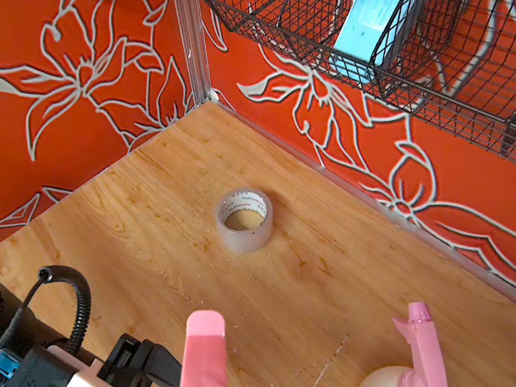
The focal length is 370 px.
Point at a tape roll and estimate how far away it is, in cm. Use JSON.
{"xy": [242, 241], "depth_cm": 58.2}
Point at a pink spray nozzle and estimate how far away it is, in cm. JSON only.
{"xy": [421, 385], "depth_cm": 30.0}
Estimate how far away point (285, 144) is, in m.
0.737
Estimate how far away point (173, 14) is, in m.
0.738
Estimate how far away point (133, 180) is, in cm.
74.2
